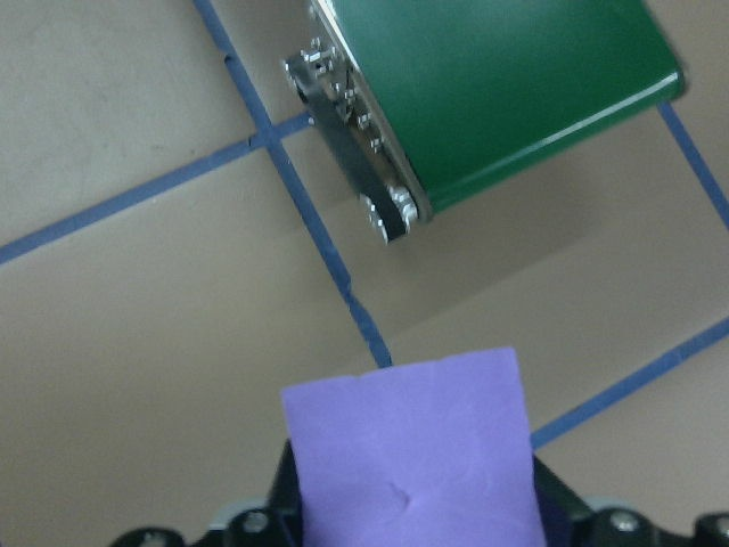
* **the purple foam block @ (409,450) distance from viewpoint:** 13.9 cm
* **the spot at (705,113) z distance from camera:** 34.5 cm
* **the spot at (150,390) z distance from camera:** 30.3 cm
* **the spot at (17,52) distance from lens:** 32.4 cm
